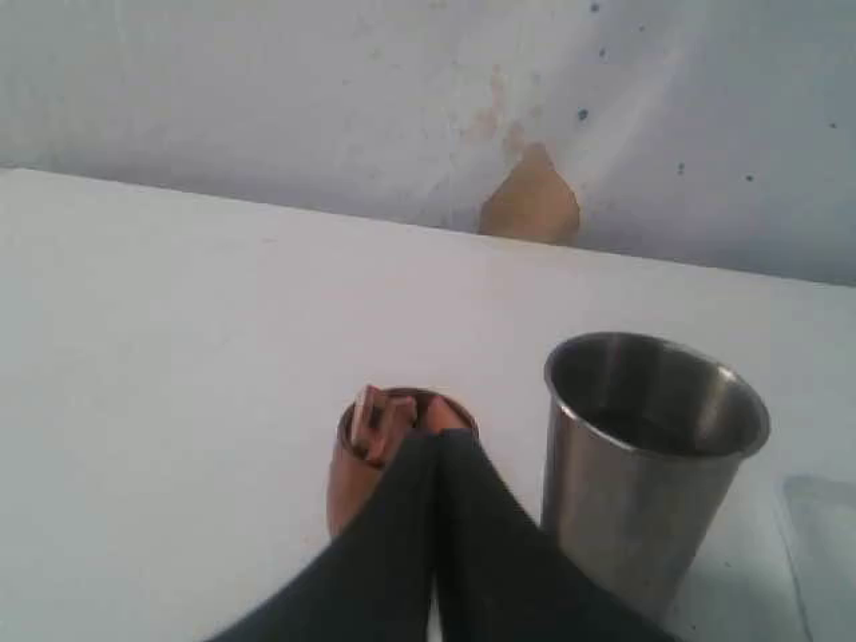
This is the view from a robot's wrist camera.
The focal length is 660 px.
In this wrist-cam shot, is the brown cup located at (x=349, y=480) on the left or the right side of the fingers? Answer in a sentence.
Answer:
In the photo, the brown cup located at (x=349, y=480) is found to the left of the gripper.
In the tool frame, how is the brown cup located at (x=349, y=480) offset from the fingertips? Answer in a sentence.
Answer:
The hand-frame displacement from the fingertips to the brown cup located at (x=349, y=480) is 3.5 cm left, 10.8 cm down and 14.2 cm forward.
